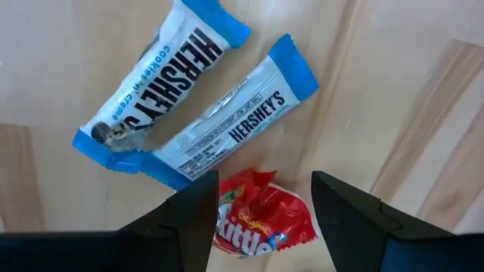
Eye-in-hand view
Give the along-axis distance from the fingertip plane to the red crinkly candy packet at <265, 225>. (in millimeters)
14
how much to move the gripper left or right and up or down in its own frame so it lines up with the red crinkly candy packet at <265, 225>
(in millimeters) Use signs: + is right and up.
[1, -36]
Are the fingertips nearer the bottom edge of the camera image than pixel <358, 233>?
No
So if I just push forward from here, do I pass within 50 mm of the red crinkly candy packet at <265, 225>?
Yes
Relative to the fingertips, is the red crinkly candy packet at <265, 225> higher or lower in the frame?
Lower
